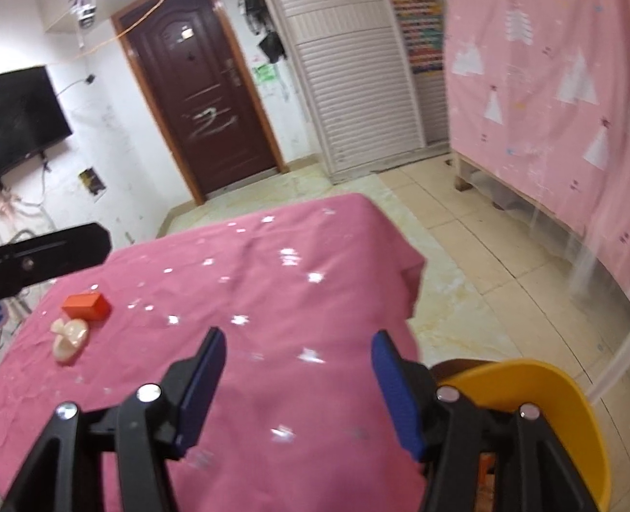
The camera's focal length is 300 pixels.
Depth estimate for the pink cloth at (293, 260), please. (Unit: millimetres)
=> 255 mm
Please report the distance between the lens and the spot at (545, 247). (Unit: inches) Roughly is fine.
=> 40 in
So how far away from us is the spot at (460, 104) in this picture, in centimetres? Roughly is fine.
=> 125 cm
